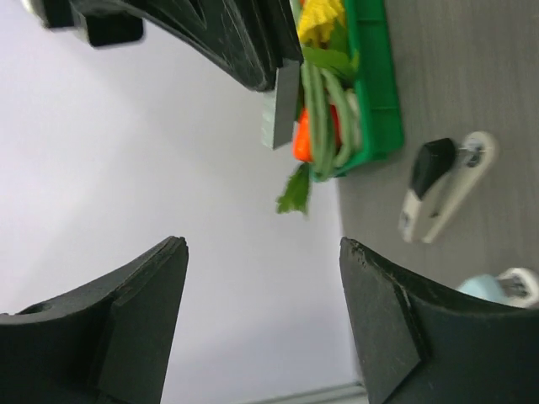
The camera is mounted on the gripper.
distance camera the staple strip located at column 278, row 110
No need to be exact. 5 inches
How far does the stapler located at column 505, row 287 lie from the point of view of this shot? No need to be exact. 12 inches
